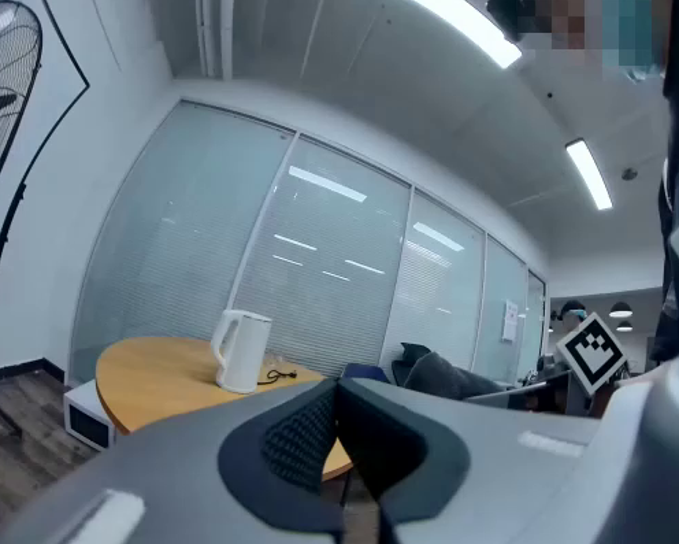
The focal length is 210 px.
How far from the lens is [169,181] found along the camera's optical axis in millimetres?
1213

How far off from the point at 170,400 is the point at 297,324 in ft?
3.099

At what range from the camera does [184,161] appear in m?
1.267

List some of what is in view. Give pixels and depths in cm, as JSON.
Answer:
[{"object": "kettle", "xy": [241, 348], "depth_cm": 60.0}]

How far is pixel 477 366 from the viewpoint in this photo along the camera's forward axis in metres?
1.618

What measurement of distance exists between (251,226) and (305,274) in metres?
0.498

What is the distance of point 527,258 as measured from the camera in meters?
2.130

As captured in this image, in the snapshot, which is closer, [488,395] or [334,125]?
[488,395]

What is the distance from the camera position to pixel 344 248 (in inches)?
57.97

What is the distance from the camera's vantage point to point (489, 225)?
1987 millimetres

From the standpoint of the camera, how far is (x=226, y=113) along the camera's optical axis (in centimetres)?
142.3

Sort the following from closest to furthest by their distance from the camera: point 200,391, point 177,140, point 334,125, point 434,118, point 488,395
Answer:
point 488,395, point 200,391, point 177,140, point 334,125, point 434,118

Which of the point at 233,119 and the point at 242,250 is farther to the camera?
the point at 233,119

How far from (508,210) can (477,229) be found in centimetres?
86.4

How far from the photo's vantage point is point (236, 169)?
1368mm

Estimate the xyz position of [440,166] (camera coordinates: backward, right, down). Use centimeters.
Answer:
(-193.5, 105.9, -112.5)

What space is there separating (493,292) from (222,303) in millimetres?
2402

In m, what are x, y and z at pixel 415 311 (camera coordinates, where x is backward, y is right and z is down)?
(-1.528, 0.591, 0.307)
